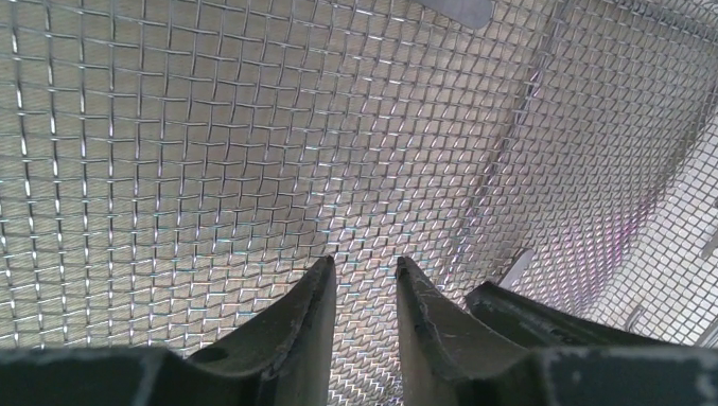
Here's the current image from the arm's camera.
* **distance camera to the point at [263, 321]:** 9 cm
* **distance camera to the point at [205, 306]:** 14 cm
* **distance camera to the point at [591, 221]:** 25 cm
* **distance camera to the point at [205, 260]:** 13 cm
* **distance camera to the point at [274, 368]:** 6 cm
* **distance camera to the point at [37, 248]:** 11 cm
